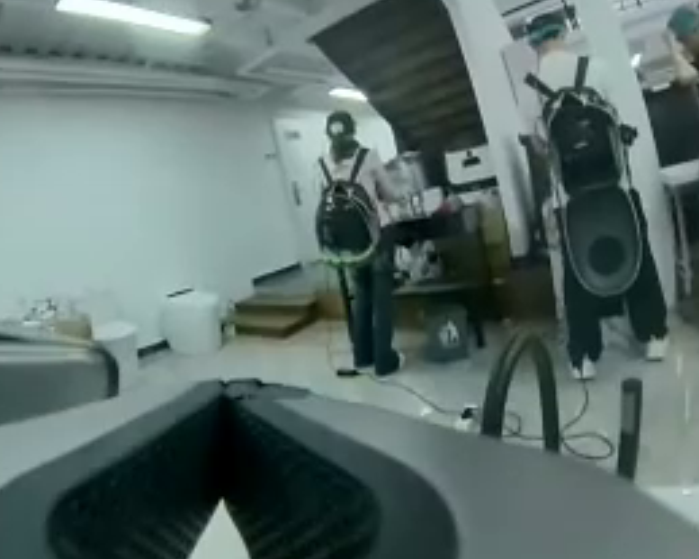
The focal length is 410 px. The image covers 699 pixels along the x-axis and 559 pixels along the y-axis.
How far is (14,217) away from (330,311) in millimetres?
2783

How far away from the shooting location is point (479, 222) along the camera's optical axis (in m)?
2.88

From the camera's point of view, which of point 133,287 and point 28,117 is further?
point 133,287

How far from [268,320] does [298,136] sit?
2661 mm

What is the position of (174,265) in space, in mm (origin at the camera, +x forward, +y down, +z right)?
(3606, -79, -1618)

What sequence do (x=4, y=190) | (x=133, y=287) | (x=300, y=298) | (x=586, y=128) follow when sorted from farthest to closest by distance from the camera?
(x=300, y=298)
(x=133, y=287)
(x=4, y=190)
(x=586, y=128)

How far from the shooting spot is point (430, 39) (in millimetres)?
3527

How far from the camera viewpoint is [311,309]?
3786 millimetres

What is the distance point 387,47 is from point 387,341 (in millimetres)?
2804

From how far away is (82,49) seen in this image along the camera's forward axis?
100.40 inches

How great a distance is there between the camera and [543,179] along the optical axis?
116.87 inches

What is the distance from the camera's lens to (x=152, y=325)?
11.208 feet

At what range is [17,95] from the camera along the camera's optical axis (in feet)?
7.46

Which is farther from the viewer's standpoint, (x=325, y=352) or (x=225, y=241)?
(x=225, y=241)

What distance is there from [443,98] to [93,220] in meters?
3.74

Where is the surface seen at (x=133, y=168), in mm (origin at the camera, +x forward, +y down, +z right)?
(3226, -957, -1928)

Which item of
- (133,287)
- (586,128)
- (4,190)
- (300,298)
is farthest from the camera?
(300,298)

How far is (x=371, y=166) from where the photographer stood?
2237 mm

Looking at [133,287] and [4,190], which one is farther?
[133,287]

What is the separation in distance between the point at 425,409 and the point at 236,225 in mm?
2937

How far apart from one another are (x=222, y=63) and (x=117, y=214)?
6.661ft

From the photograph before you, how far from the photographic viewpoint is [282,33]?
10.486ft

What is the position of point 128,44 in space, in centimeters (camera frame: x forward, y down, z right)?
(274.8, -200.8, -184.4)
